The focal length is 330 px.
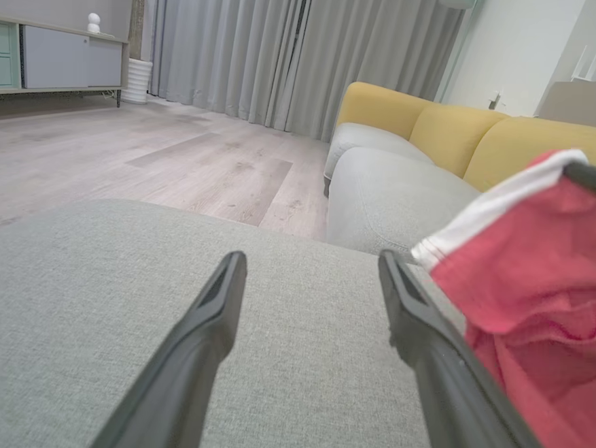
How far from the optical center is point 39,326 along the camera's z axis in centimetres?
22.4

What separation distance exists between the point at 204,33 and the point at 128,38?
82.0 cm

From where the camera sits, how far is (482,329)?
21.3 centimetres

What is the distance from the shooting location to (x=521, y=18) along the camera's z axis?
2.040 meters

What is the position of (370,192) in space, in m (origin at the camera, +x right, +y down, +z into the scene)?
(0.193, -0.083, 0.876)

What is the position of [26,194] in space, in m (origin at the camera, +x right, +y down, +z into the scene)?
(-0.913, -0.100, 1.122)

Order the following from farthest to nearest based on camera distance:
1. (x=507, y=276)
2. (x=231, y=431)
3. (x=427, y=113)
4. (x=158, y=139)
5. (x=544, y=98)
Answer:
(x=427, y=113)
(x=158, y=139)
(x=544, y=98)
(x=507, y=276)
(x=231, y=431)

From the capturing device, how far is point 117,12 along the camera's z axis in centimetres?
279.4

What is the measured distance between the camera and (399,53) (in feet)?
10.840

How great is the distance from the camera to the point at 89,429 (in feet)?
0.557

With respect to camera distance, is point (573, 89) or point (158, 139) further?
point (158, 139)

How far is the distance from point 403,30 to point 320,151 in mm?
1491

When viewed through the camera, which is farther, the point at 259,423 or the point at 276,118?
the point at 276,118

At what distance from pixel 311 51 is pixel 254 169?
199.0 centimetres

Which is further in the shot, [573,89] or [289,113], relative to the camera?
[289,113]

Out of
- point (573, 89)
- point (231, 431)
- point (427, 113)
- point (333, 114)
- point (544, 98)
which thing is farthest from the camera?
point (333, 114)

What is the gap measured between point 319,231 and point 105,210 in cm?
105.1

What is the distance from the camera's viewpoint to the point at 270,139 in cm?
299.6

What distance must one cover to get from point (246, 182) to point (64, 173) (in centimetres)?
79.2

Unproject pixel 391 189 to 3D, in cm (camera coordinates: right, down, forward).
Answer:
(25.3, -9.2, 88.7)

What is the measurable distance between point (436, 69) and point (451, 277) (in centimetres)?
373.0

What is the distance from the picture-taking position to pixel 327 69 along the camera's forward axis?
11.231 ft

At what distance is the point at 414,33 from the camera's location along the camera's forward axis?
3.234 meters
